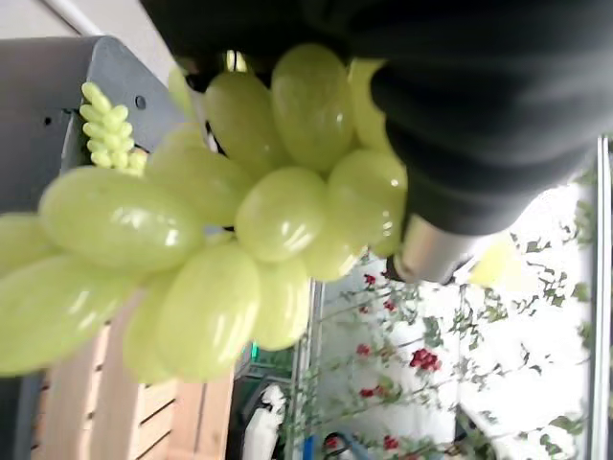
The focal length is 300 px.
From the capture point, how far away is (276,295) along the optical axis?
0.090 m

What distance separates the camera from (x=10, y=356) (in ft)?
0.224

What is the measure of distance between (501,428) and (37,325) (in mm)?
1021

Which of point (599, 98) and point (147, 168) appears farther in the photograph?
point (147, 168)

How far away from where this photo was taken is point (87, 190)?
0.071 meters

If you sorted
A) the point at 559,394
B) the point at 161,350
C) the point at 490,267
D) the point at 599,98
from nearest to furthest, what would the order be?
1. the point at 599,98
2. the point at 161,350
3. the point at 490,267
4. the point at 559,394

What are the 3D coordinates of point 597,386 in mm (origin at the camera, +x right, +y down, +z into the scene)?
(725, 354, 742)

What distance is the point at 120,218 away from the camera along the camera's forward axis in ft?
0.235

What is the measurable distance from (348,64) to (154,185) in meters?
0.061

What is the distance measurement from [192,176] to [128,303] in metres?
0.042

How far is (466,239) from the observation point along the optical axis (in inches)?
2.81

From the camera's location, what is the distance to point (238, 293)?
3.10 inches

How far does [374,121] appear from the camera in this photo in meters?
0.080

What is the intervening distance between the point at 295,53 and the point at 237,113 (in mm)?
24

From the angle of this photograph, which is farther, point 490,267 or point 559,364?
point 559,364

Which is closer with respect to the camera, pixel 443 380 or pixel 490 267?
pixel 490 267

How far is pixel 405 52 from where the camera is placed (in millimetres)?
50

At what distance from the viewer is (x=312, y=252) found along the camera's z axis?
95 mm

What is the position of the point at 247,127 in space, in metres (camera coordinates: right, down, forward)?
(-0.019, -0.036, 0.089)

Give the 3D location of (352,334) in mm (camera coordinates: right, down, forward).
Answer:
(131, 277, 938)

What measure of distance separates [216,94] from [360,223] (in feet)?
0.187

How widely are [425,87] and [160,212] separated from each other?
0.223ft

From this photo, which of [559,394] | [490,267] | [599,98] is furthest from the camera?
[559,394]
